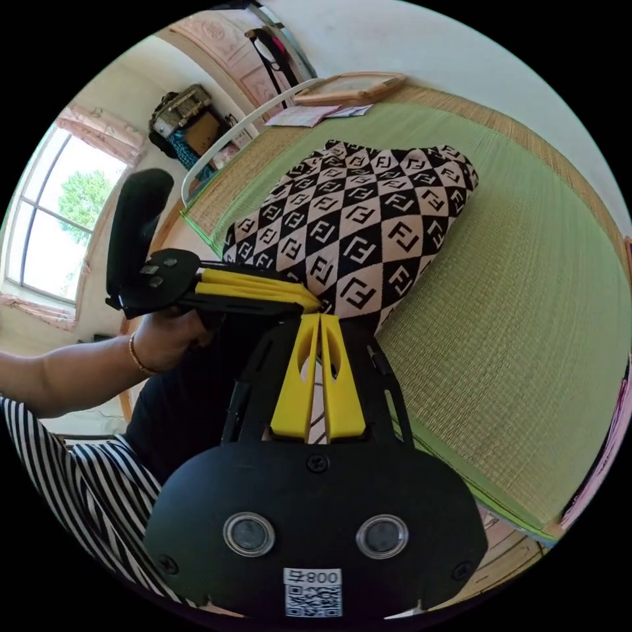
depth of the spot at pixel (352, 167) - 253 mm.
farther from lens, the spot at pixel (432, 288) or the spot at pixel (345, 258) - The spot at pixel (432, 288).
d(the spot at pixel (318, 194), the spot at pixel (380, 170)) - 115 mm.
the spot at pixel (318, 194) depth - 233 mm.
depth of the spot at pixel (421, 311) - 227 mm.
